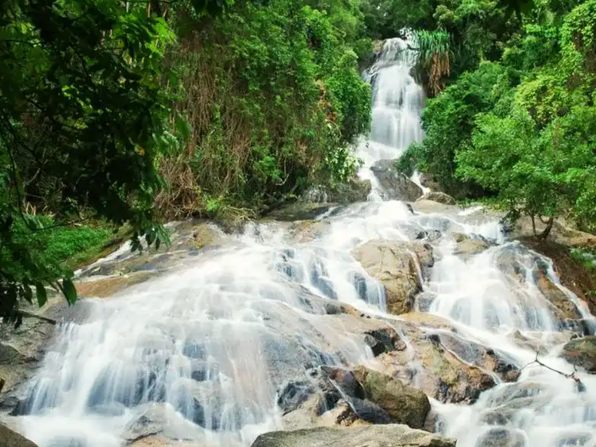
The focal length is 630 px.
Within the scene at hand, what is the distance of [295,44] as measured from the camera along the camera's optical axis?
15.9 metres

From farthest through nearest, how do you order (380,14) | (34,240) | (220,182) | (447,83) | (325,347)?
(380,14) → (447,83) → (220,182) → (325,347) → (34,240)

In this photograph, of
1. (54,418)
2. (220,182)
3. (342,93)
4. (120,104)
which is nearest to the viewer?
(120,104)

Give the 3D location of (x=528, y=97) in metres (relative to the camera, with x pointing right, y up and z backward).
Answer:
(6.46, 3.53, -17.44)

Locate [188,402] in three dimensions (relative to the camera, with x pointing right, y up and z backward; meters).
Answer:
(-1.23, -2.03, -7.23)

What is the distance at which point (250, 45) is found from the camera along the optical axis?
14.7 metres

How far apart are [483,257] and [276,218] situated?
5621mm

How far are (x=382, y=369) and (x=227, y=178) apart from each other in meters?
7.95

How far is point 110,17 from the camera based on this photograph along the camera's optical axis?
2920mm

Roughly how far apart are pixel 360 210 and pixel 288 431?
37.5 ft

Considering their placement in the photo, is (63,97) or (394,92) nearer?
(63,97)

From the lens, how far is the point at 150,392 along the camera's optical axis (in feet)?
24.3

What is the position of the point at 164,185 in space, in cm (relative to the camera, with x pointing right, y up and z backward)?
(-63, 18, -306)

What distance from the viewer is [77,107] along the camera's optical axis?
2.81m

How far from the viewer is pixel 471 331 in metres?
10.5

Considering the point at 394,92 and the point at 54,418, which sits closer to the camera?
the point at 54,418

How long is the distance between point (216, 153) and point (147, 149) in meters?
12.2

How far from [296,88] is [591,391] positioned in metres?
10.5

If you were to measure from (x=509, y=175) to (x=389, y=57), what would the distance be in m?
17.1

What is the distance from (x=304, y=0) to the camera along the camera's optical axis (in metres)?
18.7

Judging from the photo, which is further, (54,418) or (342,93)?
(342,93)

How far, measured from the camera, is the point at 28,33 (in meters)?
3.52

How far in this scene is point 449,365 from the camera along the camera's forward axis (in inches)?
337
